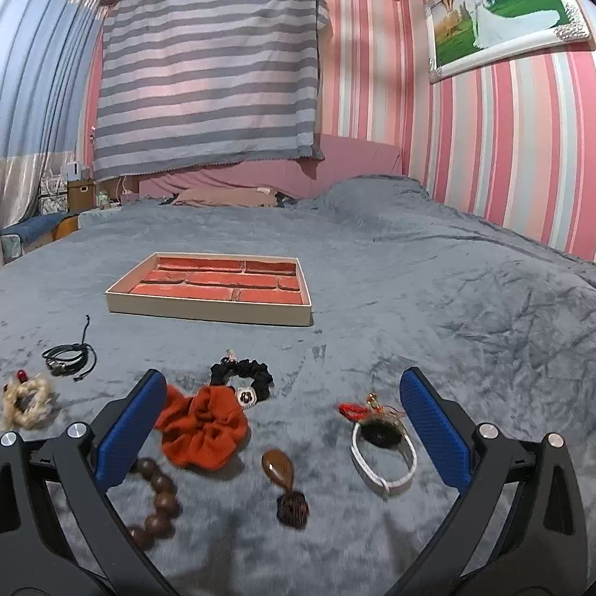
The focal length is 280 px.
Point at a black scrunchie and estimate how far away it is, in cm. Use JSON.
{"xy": [246, 369], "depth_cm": 30.9}
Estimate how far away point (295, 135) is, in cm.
178.5
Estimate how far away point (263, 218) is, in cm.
127.2
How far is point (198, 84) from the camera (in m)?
1.585
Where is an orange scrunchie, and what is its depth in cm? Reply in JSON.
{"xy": [202, 429], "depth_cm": 20.7}
